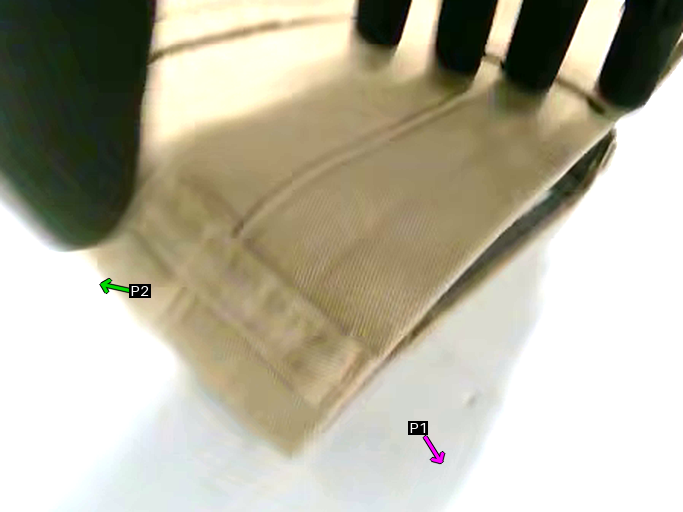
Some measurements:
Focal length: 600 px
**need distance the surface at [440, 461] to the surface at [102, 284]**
Roughly 8.9 cm.

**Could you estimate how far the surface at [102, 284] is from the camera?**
Roughly 14.6 cm.

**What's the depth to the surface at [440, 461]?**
Roughly 14.1 cm.

